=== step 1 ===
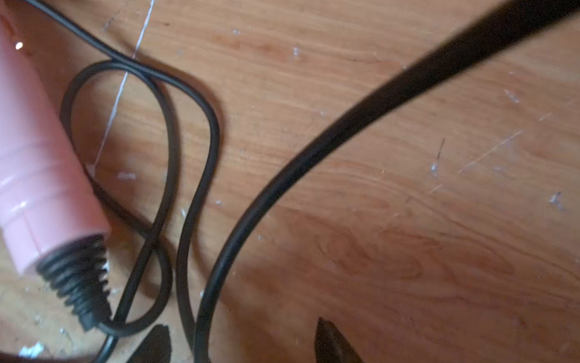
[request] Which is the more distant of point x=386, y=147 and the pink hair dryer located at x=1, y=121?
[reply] Point x=386, y=147.
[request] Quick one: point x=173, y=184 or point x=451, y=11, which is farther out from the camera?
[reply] Point x=451, y=11.
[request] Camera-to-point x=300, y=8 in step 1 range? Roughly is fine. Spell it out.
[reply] Seventeen centimetres.
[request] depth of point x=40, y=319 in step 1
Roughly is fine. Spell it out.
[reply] Eleven centimetres.
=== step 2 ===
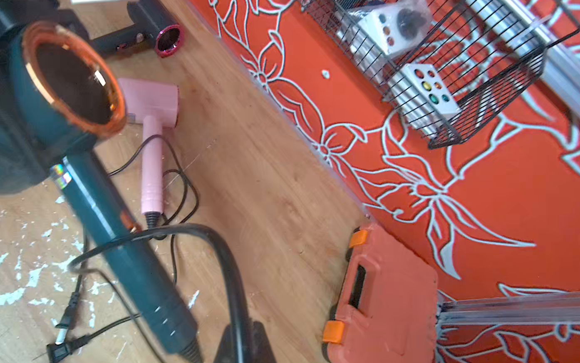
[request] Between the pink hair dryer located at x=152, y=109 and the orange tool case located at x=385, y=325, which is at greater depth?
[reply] The orange tool case.
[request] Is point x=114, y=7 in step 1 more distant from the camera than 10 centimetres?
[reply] Yes.
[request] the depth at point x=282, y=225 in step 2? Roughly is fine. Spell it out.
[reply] Fifty-seven centimetres.
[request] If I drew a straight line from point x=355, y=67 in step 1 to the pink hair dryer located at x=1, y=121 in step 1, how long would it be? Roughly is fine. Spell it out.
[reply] Seventeen centimetres.
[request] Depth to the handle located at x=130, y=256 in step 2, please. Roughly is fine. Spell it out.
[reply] Twenty centimetres.
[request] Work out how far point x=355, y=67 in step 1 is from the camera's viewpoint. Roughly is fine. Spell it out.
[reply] Sixteen centimetres.
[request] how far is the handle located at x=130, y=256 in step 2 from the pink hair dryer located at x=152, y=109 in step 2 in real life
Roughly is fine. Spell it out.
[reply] Thirty-three centimetres.
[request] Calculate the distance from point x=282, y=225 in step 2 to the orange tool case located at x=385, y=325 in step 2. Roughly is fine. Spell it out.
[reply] Twenty-five centimetres.
